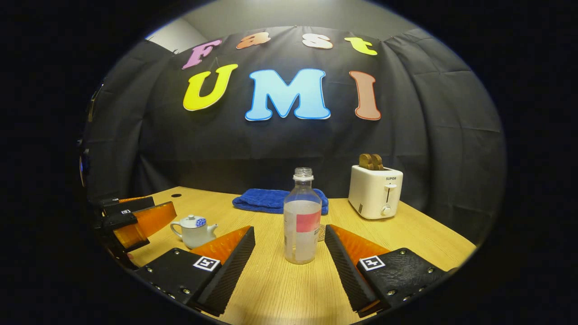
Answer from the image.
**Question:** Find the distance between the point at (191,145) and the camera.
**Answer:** The camera is 58.1 cm from the point at (191,145).

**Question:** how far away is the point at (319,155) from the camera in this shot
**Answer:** Approximately 57.0 cm.

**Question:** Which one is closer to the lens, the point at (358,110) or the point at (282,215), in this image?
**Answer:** The point at (282,215), by the look of it.

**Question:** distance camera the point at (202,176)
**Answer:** 60.6 cm or so.

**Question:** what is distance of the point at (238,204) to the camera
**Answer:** It's roughly 45.6 cm from the lens.

